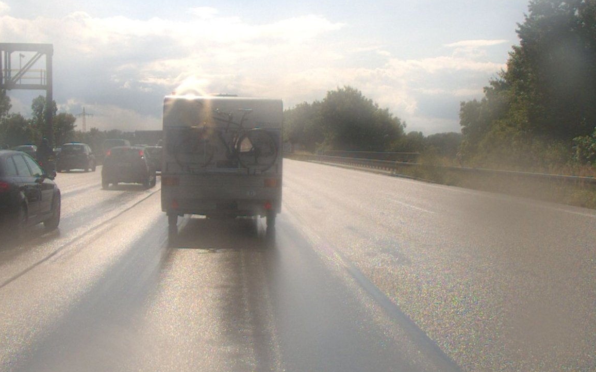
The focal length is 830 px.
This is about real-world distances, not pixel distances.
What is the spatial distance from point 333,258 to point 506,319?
13.5 ft

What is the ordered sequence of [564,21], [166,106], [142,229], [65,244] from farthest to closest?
1. [564,21]
2. [142,229]
3. [166,106]
4. [65,244]

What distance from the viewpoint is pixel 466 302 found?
8.51m

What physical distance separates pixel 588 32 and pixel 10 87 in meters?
36.2

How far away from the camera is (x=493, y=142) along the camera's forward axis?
4822 cm

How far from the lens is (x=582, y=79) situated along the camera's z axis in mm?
36594

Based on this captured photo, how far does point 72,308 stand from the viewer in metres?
7.75

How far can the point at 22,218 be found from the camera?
41.3 feet

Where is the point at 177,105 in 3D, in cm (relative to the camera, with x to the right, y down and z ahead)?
(-211, -134, 1446)

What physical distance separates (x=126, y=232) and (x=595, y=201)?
1491cm

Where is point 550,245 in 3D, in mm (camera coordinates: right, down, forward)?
(4078, 909, 13822)

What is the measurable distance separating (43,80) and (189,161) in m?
44.0

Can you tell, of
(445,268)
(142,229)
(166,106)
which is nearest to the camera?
(445,268)

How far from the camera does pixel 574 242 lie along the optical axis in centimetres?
1425

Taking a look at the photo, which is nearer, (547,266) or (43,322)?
(43,322)

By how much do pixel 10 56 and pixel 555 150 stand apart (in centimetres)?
3681

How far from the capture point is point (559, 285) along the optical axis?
31.8 feet

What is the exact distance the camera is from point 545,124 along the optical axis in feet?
126

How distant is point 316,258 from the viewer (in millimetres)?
11686

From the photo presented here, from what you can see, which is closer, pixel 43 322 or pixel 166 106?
pixel 43 322

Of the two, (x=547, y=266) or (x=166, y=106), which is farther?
(x=166, y=106)

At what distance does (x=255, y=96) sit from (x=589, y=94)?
25489mm

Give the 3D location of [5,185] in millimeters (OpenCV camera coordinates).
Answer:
(-4231, -4, 11830)
